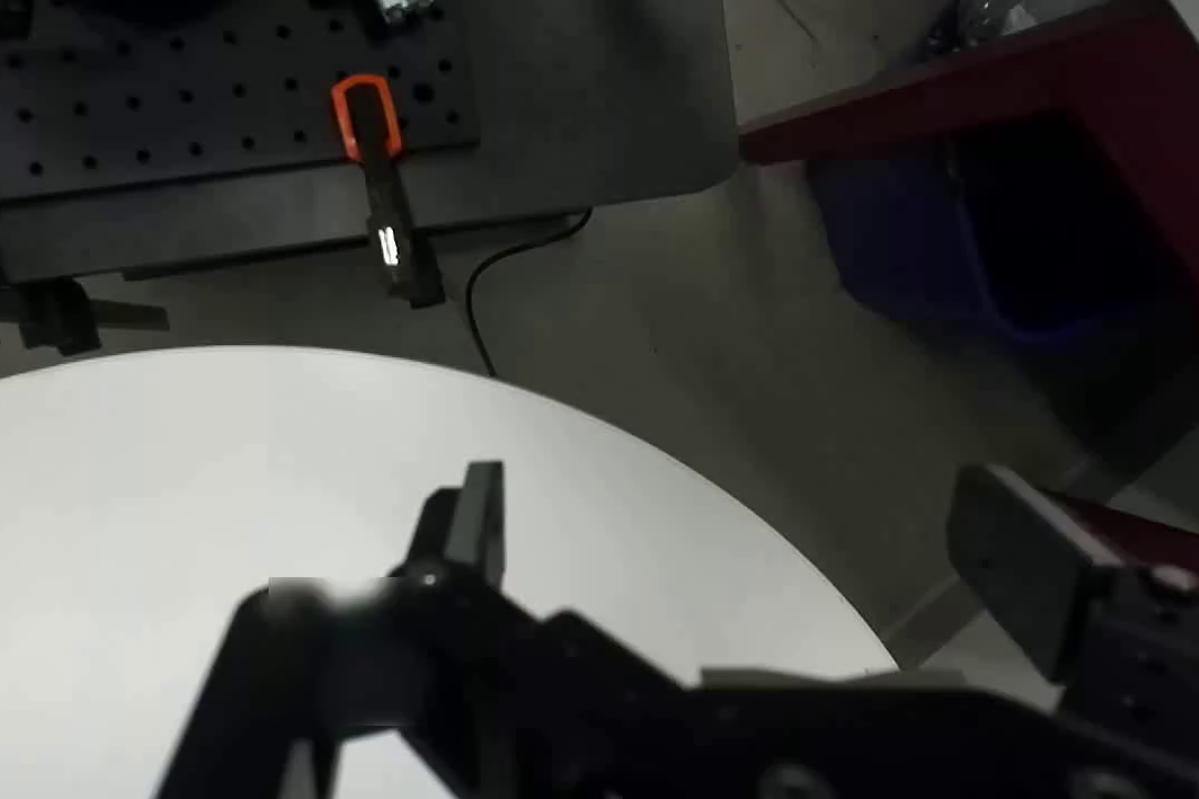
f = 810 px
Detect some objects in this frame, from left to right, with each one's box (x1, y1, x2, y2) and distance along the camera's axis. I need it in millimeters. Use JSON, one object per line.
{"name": "orange black clamp", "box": [331, 74, 445, 309], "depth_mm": 453}
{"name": "blue plastic bin", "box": [808, 118, 1177, 347], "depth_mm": 1164}

